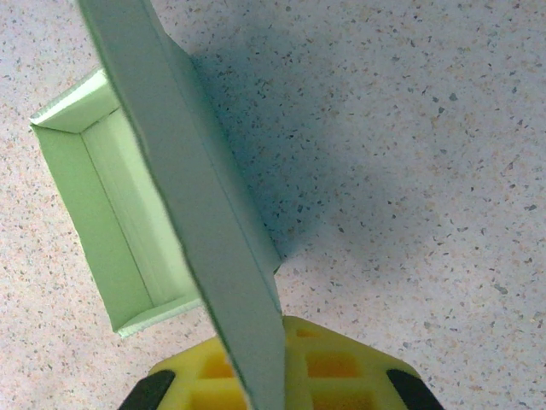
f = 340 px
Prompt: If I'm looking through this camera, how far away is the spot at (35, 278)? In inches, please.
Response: 10.5 inches.

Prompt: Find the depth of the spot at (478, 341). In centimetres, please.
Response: 18.7 centimetres.

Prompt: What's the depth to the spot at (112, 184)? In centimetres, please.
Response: 23.6 centimetres.

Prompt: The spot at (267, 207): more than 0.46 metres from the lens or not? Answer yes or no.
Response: No.

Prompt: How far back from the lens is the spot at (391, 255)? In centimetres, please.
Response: 19.6 centimetres.

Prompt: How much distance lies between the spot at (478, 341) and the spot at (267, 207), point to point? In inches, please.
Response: 5.7 inches.

